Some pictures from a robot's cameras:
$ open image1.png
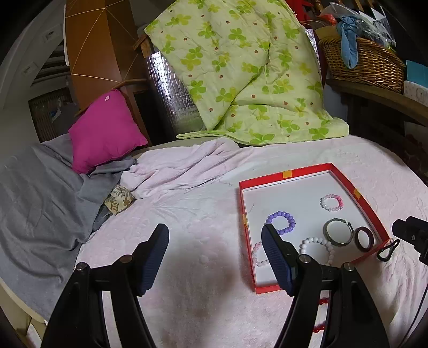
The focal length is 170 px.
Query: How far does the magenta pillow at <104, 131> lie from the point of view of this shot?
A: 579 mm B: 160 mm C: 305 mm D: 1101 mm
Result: A
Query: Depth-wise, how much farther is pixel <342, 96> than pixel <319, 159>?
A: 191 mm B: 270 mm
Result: B
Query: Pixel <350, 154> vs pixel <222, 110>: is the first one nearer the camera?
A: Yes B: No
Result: A
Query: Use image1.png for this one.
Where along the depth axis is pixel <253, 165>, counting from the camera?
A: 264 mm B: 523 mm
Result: B
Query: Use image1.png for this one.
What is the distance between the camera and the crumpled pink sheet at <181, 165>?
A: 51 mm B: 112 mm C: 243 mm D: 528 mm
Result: D
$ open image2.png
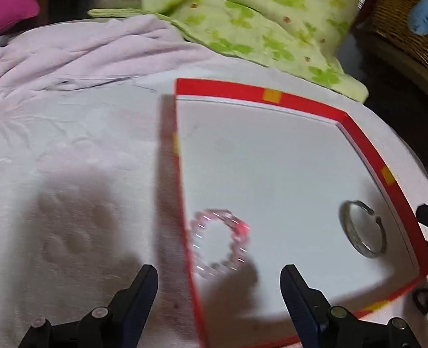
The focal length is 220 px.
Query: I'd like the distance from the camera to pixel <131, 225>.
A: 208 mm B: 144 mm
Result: B
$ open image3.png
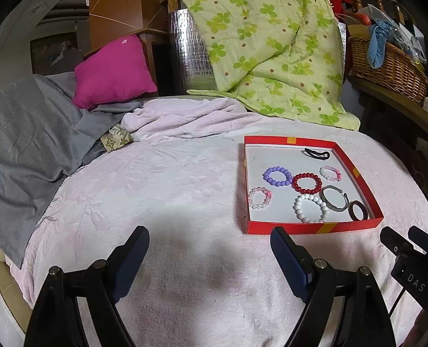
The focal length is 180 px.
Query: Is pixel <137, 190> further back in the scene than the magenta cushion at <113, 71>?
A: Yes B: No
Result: B
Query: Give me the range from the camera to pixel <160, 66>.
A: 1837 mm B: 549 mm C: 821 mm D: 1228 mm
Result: C
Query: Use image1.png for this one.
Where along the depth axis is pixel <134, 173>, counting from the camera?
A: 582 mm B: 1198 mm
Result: A
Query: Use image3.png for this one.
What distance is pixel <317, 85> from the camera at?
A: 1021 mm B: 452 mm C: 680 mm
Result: C
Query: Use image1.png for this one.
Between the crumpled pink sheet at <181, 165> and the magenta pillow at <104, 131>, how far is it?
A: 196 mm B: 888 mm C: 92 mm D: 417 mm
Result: D
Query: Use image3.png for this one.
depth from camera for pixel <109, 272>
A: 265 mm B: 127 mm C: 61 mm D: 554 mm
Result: C
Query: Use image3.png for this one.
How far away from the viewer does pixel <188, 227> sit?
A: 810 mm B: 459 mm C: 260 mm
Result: C
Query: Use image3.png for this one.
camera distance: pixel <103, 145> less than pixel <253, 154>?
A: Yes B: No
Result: B
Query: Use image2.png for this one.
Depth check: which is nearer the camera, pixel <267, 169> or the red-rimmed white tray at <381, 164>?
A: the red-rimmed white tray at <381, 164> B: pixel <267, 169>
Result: B
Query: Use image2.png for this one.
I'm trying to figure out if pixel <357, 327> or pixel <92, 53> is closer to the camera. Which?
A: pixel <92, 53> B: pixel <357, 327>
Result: B
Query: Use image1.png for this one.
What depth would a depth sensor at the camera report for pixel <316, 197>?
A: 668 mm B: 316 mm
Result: B
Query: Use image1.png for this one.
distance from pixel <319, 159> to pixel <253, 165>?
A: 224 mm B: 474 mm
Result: A
